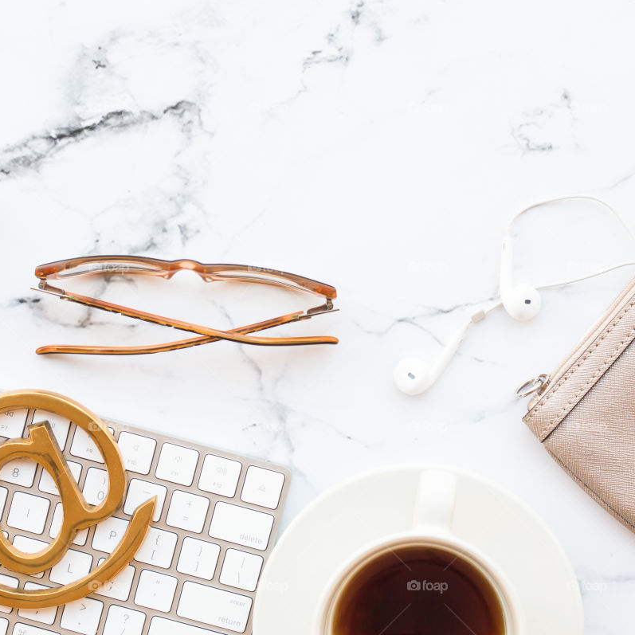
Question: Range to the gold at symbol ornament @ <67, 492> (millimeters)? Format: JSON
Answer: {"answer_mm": 488}

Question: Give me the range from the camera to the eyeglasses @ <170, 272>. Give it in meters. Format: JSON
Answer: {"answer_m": 0.497}

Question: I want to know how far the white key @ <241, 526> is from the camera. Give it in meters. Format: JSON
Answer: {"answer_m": 0.492}

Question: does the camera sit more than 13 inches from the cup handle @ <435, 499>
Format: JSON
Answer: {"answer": true}

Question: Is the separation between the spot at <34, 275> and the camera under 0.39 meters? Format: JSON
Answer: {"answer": false}

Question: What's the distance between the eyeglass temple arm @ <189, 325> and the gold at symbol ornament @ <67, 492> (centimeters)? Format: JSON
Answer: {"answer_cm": 9.1}

